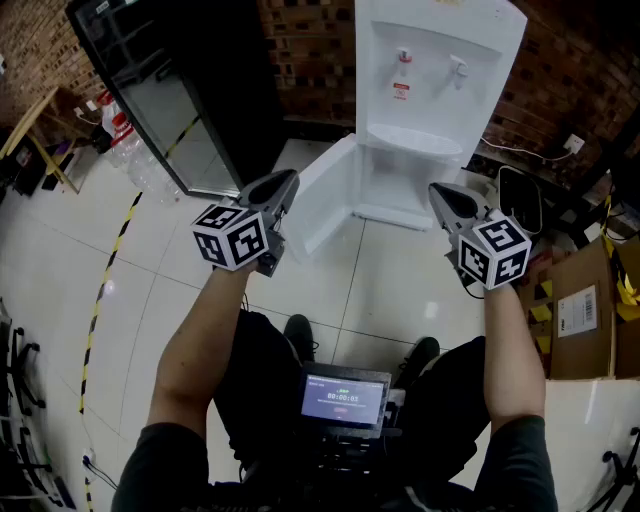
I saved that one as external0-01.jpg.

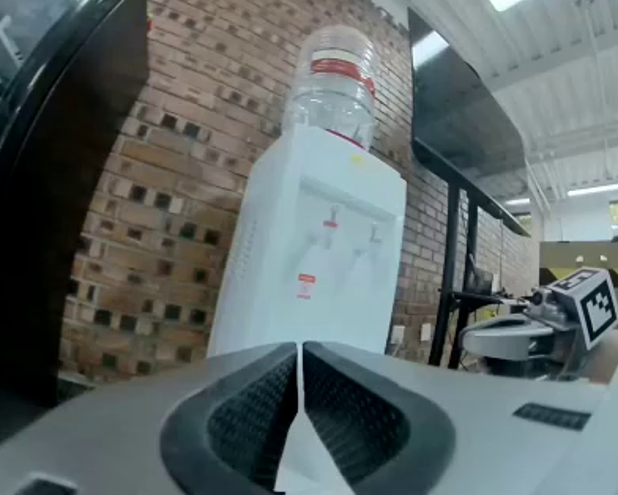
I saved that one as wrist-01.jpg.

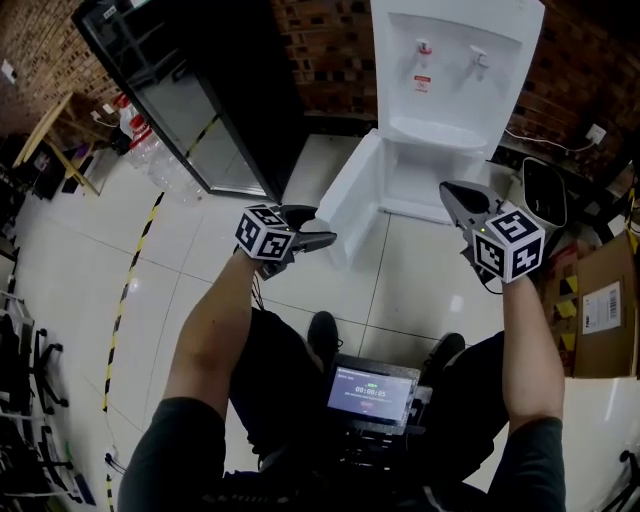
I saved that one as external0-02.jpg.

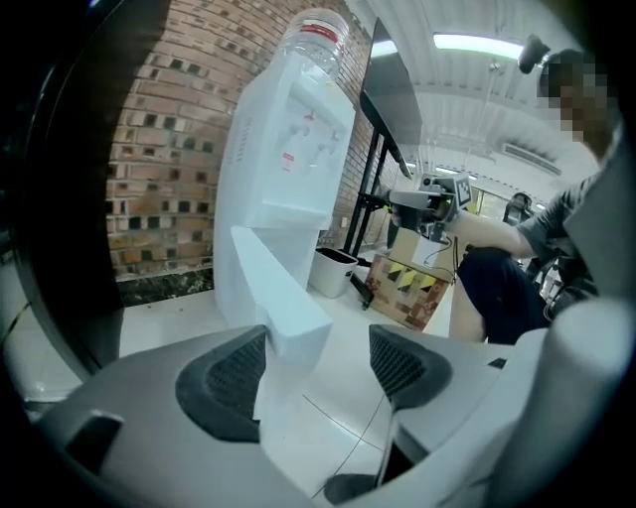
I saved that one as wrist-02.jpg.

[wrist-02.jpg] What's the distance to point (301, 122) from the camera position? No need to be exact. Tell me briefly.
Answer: It's about 0.32 m away.
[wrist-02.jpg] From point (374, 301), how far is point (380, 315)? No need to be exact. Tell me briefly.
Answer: About 0.09 m apart.
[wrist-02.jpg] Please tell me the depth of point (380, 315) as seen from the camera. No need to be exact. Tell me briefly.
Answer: Around 0.78 m.
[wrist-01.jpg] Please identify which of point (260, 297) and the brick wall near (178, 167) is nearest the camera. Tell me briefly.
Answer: Closer: point (260, 297)
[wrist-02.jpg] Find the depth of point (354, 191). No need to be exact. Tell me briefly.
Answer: Maybe 1.42 m.
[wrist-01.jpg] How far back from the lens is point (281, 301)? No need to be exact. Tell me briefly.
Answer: About 0.40 m from the camera.
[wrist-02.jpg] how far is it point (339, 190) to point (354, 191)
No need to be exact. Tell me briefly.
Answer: It's about 0.29 m.
